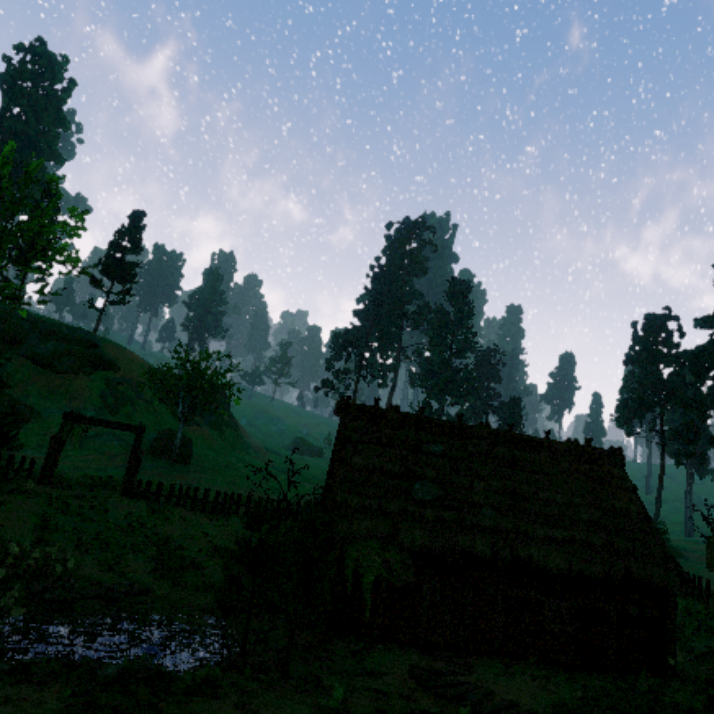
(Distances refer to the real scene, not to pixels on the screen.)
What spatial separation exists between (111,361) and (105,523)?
3662cm

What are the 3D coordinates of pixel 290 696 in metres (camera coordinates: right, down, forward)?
(-1.34, 6.88, 10.74)

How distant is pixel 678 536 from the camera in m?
73.0

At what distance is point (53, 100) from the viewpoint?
3069 inches

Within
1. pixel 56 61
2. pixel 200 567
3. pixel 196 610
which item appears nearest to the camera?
pixel 196 610

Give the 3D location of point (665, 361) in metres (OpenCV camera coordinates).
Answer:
(38.67, 0.65, 63.61)

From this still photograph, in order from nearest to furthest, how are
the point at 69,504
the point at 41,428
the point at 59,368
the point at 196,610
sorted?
the point at 196,610
the point at 69,504
the point at 41,428
the point at 59,368

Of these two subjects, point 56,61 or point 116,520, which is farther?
point 56,61

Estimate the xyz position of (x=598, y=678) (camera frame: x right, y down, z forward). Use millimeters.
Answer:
(6625, 8813, 14088)

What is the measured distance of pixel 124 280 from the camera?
64.6 metres

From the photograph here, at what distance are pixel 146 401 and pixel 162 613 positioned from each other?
44.2 meters

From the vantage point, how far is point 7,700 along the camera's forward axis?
872 cm

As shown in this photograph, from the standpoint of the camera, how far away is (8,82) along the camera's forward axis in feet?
244

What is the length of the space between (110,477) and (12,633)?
2155cm

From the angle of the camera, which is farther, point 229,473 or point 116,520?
point 229,473

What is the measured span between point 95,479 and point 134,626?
62.5ft

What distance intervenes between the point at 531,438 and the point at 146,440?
39389 mm

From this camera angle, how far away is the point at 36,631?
47.0 feet

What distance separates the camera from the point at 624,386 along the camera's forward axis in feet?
223

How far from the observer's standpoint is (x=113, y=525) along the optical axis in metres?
23.5

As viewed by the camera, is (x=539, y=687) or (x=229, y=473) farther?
(x=229, y=473)

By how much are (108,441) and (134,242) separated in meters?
29.5

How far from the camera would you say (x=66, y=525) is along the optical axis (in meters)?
22.2
